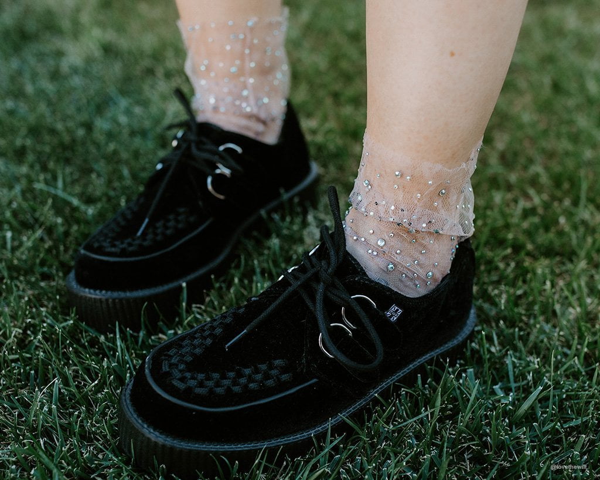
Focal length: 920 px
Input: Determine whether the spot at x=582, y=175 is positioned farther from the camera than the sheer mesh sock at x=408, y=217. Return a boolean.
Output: True
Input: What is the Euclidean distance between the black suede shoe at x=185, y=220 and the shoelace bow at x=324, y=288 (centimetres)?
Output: I get 15.8cm.
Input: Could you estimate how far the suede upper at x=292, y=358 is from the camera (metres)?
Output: Estimated at 0.583m.
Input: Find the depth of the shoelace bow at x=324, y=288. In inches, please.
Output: Maybe 22.9in.
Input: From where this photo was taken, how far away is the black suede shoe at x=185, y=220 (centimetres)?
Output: Depth: 69.3cm.
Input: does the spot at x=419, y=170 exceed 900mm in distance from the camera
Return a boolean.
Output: False
